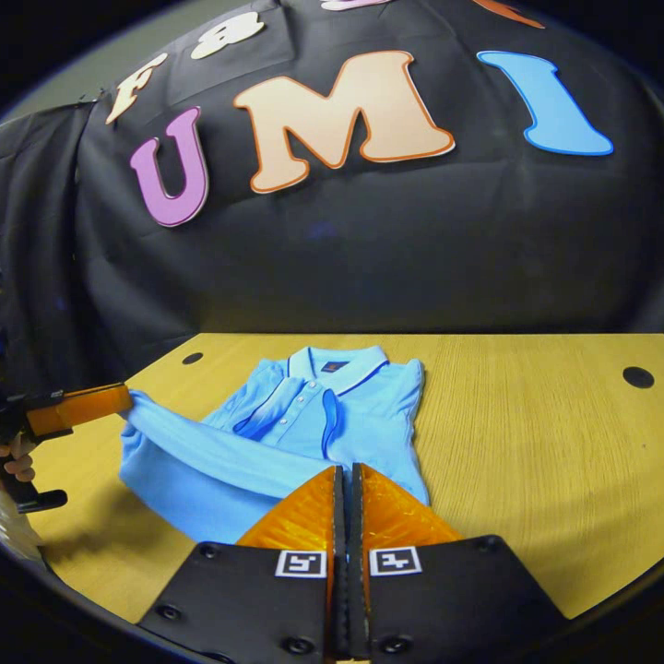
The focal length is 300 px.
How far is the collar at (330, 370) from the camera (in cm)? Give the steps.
True span ~ 14.3 cm
Opposite edges: (288, 371), (375, 370)
Span in pixels = sqrt((375 - 288)**2 + (371 - 370)**2) = 87 px
Distance from the camera = focal length * true span / span in pixels = 300 * 14.3 / 87 = 49.3 cm
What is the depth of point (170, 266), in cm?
61.9
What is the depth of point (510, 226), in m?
0.385
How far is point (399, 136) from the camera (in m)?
0.358
